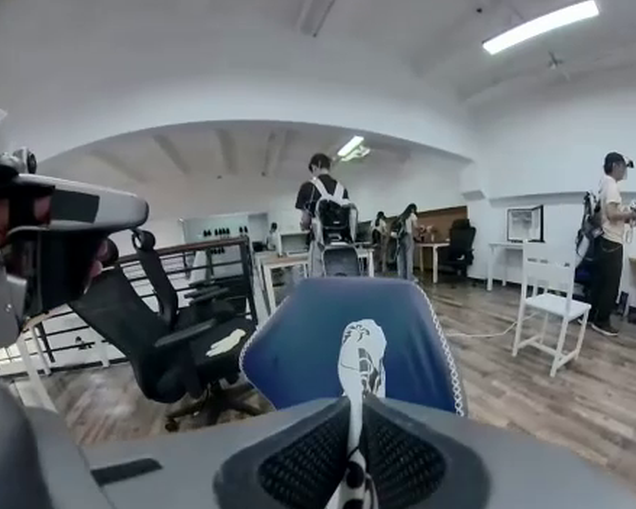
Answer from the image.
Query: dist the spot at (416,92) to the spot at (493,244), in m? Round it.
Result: 2.32 m.
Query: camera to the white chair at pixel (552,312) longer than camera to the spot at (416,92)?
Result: No.
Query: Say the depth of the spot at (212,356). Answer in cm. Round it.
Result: 81 cm.
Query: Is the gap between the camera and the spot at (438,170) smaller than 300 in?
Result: Yes.
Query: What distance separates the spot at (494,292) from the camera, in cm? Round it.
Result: 242 cm.
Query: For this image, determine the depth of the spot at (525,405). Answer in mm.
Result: 619 mm.
